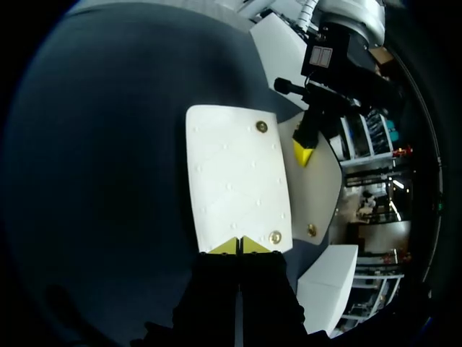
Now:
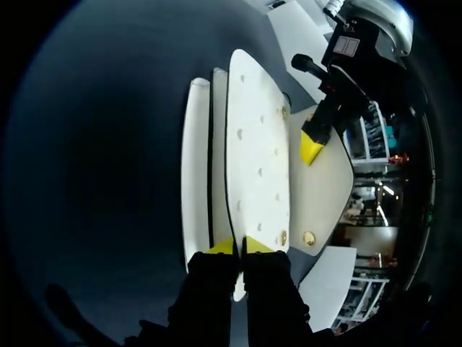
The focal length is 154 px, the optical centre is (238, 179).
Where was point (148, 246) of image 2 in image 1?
[157, 234]
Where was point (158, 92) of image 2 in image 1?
[157, 132]
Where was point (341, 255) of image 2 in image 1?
[341, 253]
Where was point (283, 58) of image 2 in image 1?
[265, 74]
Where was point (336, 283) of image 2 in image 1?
[336, 280]
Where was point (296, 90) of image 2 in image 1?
[281, 102]
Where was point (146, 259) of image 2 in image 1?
[156, 244]
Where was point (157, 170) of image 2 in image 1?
[161, 185]
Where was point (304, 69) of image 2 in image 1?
moved
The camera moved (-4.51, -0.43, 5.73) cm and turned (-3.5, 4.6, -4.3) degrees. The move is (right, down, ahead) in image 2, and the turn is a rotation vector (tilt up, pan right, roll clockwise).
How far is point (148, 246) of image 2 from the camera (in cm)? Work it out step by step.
In image 1: (157, 234)
Lens distortion: too large to triangulate
Depth by eye: about 10.4 cm
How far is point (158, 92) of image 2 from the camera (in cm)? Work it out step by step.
In image 1: (157, 132)
Lens distortion: too large to triangulate
Depth by eye: about 11.1 cm
